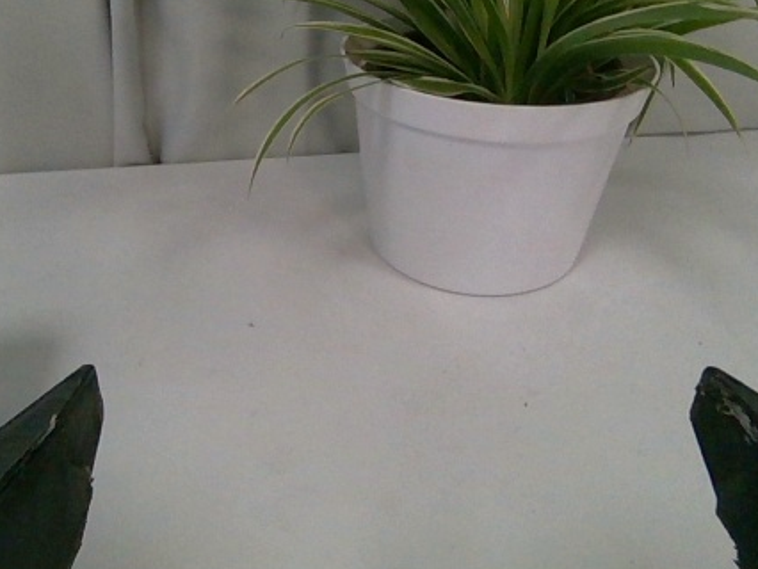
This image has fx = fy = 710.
**How far off is the potted plant from the hand's fingertips?**
29.3 centimeters

